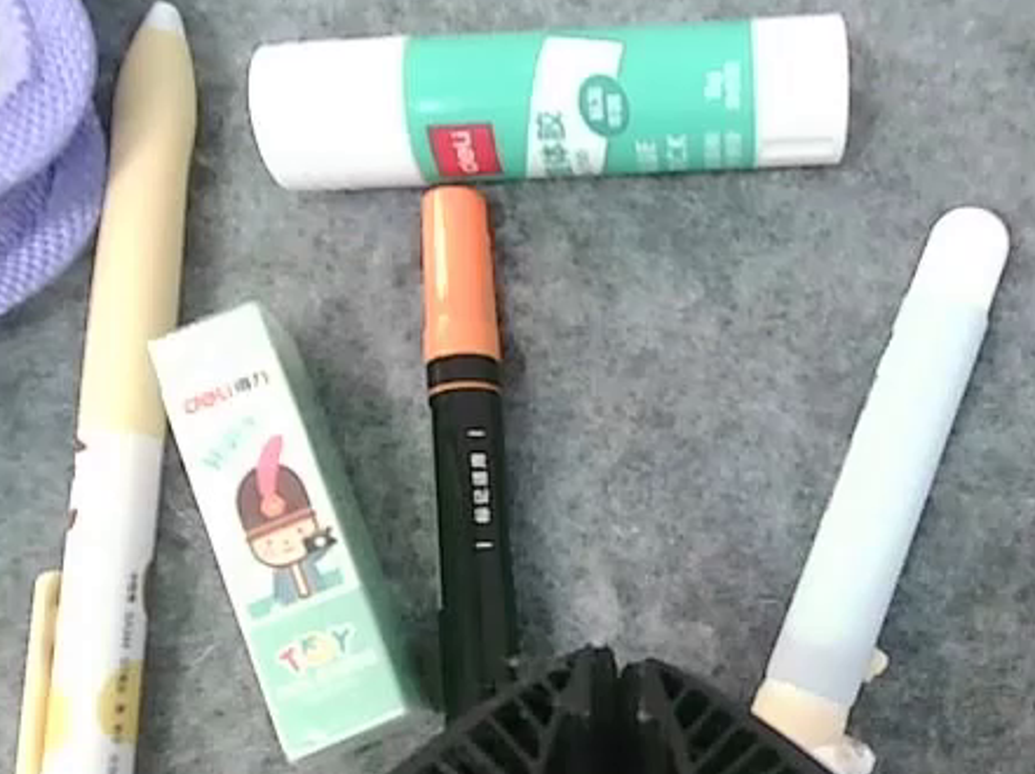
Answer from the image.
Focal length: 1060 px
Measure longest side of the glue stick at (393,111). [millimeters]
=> Looks like 82 mm.
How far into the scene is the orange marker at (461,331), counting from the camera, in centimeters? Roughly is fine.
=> 15 cm.
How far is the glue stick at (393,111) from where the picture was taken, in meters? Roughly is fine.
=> The depth is 0.15 m.
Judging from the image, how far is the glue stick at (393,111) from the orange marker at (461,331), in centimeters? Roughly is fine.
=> Estimated: 3 cm.
